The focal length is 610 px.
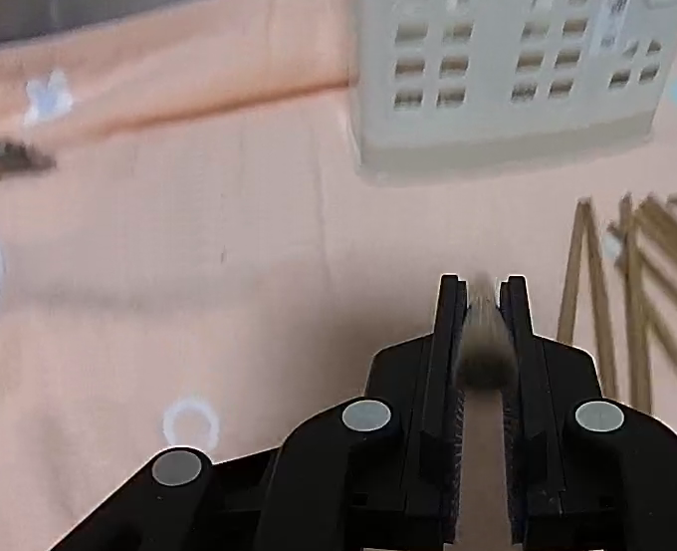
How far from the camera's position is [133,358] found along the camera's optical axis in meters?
0.273

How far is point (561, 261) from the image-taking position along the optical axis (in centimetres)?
29.6

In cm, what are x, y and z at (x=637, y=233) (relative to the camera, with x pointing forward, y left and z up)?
(30.3, -16.0, 1.9)

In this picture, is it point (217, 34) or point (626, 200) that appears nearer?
point (626, 200)

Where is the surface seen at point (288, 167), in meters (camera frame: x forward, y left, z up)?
(0.348, 0.029, 0.060)

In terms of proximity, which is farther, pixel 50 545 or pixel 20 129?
pixel 20 129

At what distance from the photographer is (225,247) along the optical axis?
0.313 m

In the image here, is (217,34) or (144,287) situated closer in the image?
(144,287)

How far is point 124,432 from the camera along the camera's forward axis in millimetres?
253

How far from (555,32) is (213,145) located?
0.683 feet

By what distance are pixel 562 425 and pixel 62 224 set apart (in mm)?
308

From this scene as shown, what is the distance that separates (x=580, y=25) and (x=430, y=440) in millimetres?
261

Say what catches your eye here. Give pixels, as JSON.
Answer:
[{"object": "chopstick", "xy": [484, 361]}]

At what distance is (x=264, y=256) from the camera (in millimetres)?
309

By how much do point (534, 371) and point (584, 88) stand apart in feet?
0.864

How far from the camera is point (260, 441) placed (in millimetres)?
250

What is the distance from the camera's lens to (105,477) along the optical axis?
0.785 feet

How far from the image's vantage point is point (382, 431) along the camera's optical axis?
0.081m
